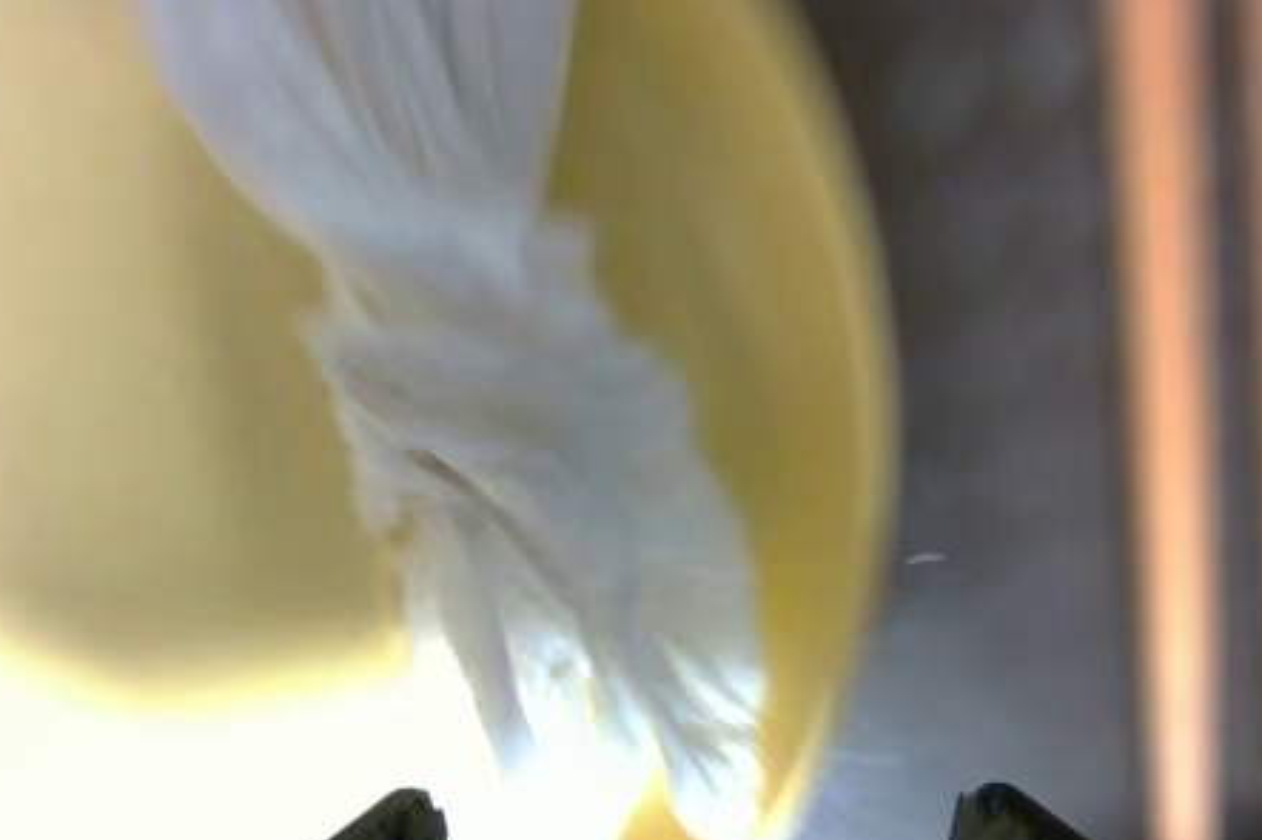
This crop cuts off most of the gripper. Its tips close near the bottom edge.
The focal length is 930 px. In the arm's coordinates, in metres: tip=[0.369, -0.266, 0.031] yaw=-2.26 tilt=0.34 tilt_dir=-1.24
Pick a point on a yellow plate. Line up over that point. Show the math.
Yellow plate: pixel (89, 647)
Where the gripper would land: (659, 763)
Gap right in the picture ≈ -0.068 m
Gap up in the picture ≈ 0.013 m
Picture right, in the arm's axes = (cos(yaw), sin(yaw)) = (cos(-2.26), sin(-2.26)) = (-0.636, -0.772)
Picture up, in the arm's axes = (-sin(yaw), cos(yaw)) = (0.772, -0.636)
Move = gap right · picture right + gap up · picture up = -0.068 · (-0.636, -0.772) + 0.013 · (0.772, -0.636) = (0.053, 0.044) m
New position = tip + move = (0.369, -0.266) + (0.053, 0.044) = (0.422, -0.222) m
Length of the move = √(0.053² + 0.044²) = 0.069 m
Lined up before the move (within 0.02 m)? 0.069 ≥ 0.02, so no
